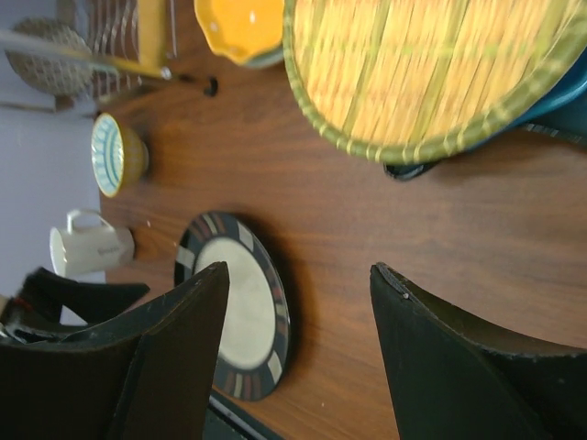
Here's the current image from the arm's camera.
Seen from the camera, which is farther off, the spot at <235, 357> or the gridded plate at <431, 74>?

The spot at <235, 357>

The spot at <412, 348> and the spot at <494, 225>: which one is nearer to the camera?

The spot at <412, 348>

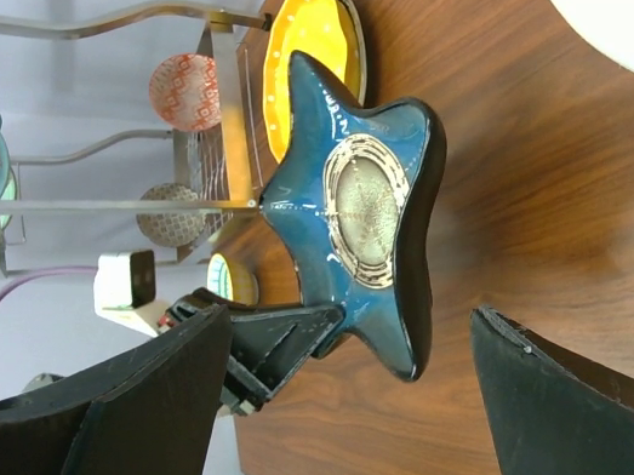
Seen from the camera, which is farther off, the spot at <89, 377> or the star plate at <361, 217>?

The star plate at <361, 217>

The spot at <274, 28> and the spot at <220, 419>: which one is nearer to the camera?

The spot at <274, 28>

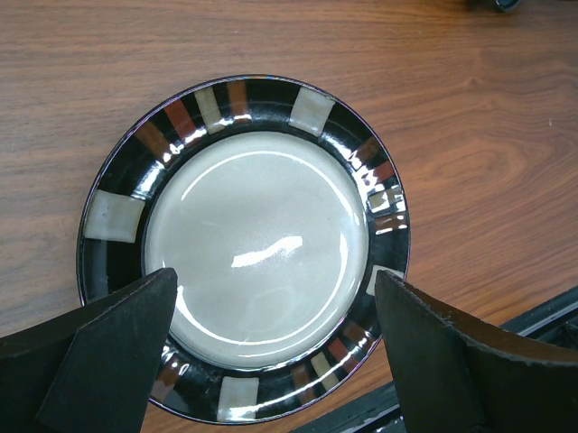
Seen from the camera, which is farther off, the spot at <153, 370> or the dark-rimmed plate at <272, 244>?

The dark-rimmed plate at <272, 244>

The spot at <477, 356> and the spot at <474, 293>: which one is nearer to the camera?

The spot at <477, 356>

